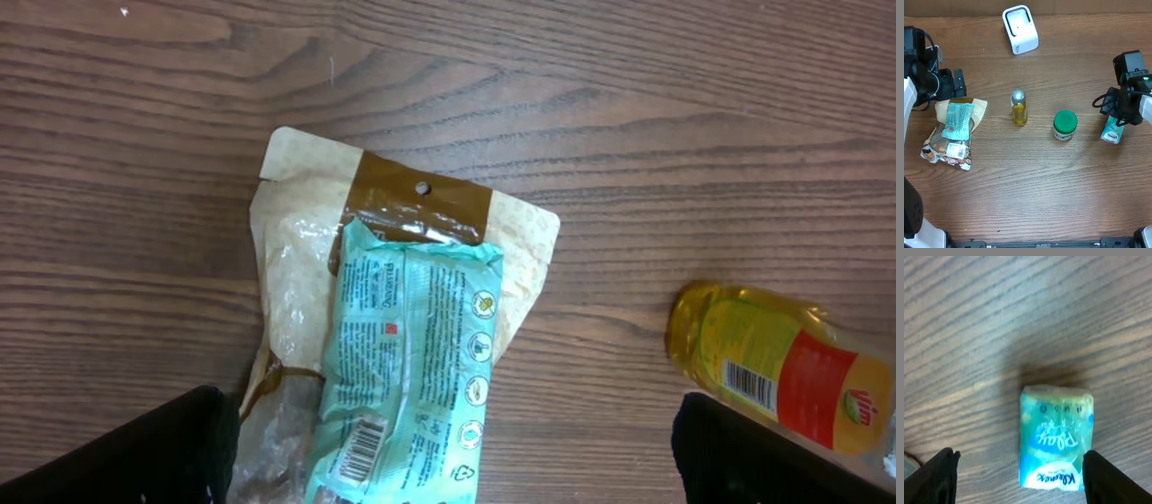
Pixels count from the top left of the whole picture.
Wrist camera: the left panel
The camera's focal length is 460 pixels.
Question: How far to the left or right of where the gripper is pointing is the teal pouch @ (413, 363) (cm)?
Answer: left by 1.5

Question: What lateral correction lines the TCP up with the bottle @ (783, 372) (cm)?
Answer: right by 15.1

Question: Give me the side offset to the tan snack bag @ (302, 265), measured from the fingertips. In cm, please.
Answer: left by 6.6

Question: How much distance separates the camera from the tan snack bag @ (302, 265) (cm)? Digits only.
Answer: 20.8

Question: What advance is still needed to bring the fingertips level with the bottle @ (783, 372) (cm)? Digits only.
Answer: 8.8

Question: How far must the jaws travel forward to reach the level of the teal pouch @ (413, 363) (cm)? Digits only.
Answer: 8.8

